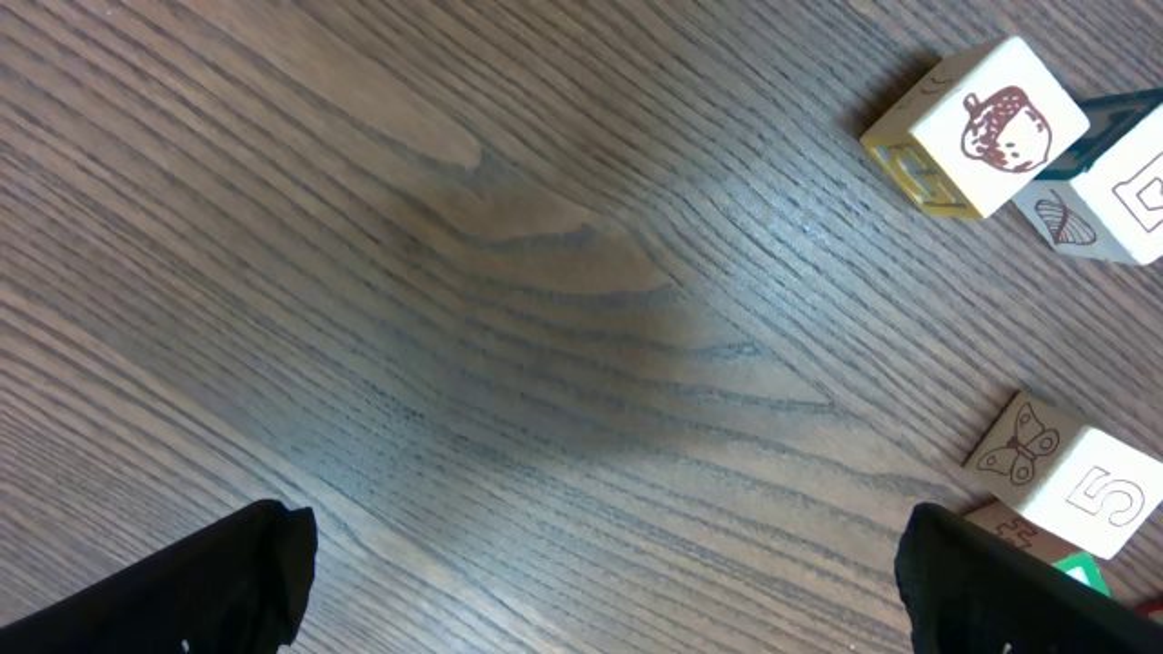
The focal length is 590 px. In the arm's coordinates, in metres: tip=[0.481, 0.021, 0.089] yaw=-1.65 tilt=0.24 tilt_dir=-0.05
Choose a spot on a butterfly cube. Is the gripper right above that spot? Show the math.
Butterfly cube: at (1073, 478)
Spot straight below the gripper: (582, 372)
Offset right in the picture ≈ 0.134 m
Offset up in the picture ≈ -0.018 m
Picture right, in the arm's axes = (cos(yaw), sin(yaw)) = (cos(-1.65), sin(-1.65)) = (-0.079, -0.997)
Picture up, in the arm's axes = (-sin(yaw), cos(yaw)) = (0.997, -0.079)
Move = offset right × picture right + offset up × picture up = 0.134 × (-0.079, -0.997) + (-0.018) × (0.997, -0.079) = (-0.029, -0.132) m
New position = tip + move = (0.481, 0.021) + (-0.029, -0.132) = (0.452, -0.111) m
Length of the move = √((-0.029)² + (-0.132)²) = 0.135 m
Lined up (within 0.02 m)? 0.135 ≥ 0.02, so no
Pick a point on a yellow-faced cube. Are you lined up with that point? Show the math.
Yellow-faced cube: at (987, 118)
Spot straight below the gripper: (582, 372)
Offset right in the picture ≈ 0.095 m
Offset up in the picture ≈ 0.074 m
Picture right, in the arm's axes = (cos(yaw), sin(yaw)) = (cos(-1.65), sin(-1.65)) = (-0.079, -0.997)
Picture up, in the arm's axes = (-sin(yaw), cos(yaw)) = (0.997, -0.079)
Move = offset right × picture right + offset up × picture up = 0.095 × (-0.079, -0.997) + 0.074 × (0.997, -0.079) = (0.066, -0.101) m
New position = tip + move = (0.481, 0.021) + (0.066, -0.101) = (0.547, -0.080) m
Length of the move = √(0.066² + (-0.101)²) = 0.121 m
Lined up (within 0.02 m)? 0.121 ≥ 0.02, so no
